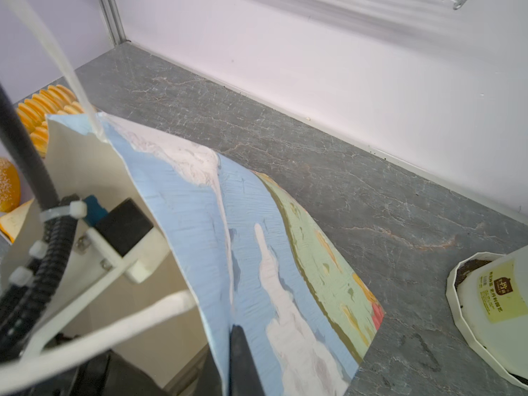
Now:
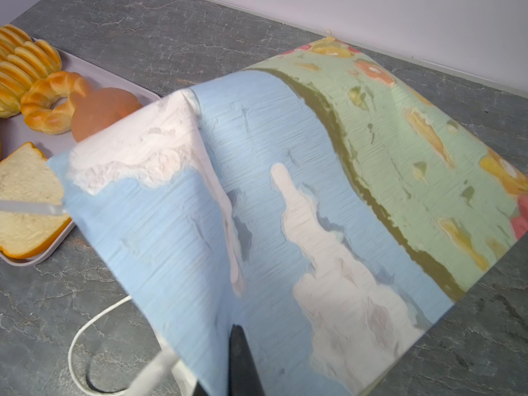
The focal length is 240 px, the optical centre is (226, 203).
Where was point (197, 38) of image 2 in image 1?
[207, 112]
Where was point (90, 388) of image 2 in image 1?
hidden
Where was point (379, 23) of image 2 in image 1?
[344, 120]
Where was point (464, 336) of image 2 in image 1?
[389, 363]
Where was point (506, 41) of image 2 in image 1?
[429, 146]
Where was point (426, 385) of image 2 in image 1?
out of view
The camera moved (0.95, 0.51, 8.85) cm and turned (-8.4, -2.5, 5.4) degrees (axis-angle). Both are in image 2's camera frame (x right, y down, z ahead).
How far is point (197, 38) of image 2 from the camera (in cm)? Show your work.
In image 1: (207, 112)
Lens distortion: small, but non-square pixels can throw off triangulation
Estimated depth ≈ 42.1 cm
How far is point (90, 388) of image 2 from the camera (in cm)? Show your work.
In image 1: hidden, so can't triangulate
Estimated depth ≈ 22.7 cm
